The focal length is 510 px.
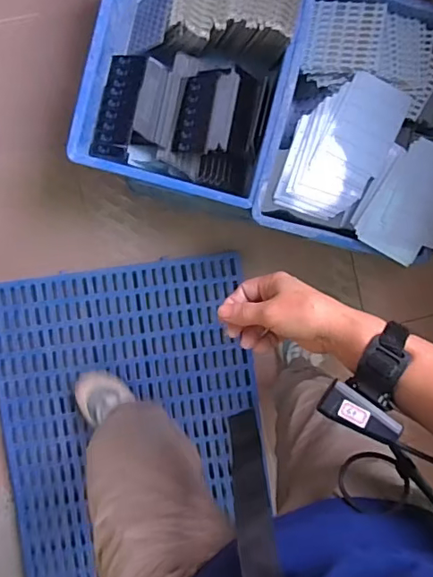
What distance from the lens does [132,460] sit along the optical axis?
685mm

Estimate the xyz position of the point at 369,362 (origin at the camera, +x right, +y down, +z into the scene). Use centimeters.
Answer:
(12.9, 6.1, 42.6)

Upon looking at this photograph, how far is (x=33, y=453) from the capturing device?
1295mm

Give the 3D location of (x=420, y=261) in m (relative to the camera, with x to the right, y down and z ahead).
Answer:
(0.383, -0.052, 0.930)

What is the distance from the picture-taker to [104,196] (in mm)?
1245

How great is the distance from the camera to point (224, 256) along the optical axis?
4.128 feet

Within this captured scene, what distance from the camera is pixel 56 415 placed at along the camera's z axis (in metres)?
1.292

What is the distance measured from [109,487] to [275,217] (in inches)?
21.62

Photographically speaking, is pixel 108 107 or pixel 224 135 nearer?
pixel 224 135

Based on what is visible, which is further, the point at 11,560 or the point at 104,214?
the point at 11,560

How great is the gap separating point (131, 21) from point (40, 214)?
0.504 m

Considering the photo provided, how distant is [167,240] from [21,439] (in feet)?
1.896

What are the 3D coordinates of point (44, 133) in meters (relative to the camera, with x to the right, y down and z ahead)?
(-0.405, -0.370, 1.244)

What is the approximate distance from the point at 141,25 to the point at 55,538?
1.195 metres

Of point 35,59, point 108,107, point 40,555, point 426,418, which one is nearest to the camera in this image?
point 426,418

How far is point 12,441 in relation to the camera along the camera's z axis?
1.284m

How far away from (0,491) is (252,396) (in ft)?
2.183

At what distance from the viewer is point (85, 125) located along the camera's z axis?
945 millimetres

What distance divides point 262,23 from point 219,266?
571 mm

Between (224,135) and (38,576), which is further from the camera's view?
(38,576)

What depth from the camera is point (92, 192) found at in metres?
1.251

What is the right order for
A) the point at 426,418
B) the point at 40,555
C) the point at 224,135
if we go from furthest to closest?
the point at 40,555 > the point at 224,135 > the point at 426,418

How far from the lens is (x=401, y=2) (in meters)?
0.893
